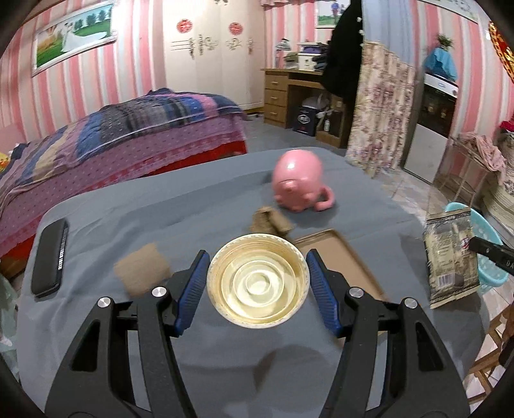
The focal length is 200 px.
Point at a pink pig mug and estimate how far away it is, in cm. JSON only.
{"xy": [297, 185], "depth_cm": 25.8}
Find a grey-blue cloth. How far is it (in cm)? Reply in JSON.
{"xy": [238, 372], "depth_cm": 12.5}
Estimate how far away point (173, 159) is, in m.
1.03
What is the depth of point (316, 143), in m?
1.92
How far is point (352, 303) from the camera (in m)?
0.07
